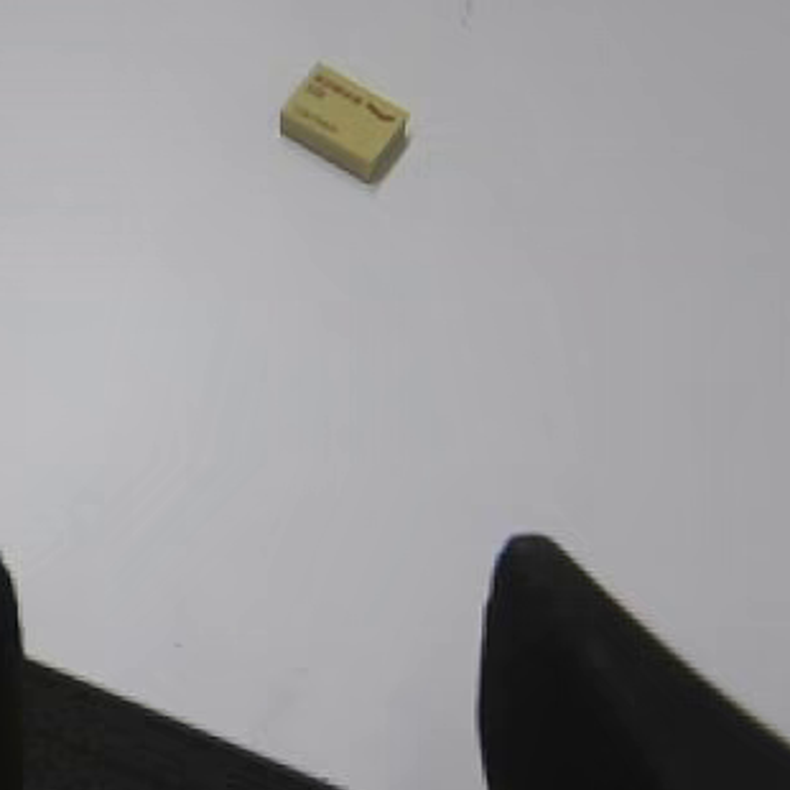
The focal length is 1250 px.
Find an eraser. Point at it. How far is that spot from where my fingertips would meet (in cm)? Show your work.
Where the fingertips would meet: pixel (261, 638), depth ≈ 12.1 cm
Eraser: pixel (337, 118), depth ≈ 36.0 cm
Ahead = object depth - fingertip depth = 36.0 - 12.1 = 23.9 cm
Right of the fingertips ≈ 2.0 cm
Down from the fingertips ≈ -10.0 cm
Straight-line distance = √(ahead² + right² + down²) = √(23.9² + 2.0² + (-10.0)²) = 26.0 cm
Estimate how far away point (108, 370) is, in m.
0.340
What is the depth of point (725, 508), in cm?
33.1
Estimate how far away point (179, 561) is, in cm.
32.1
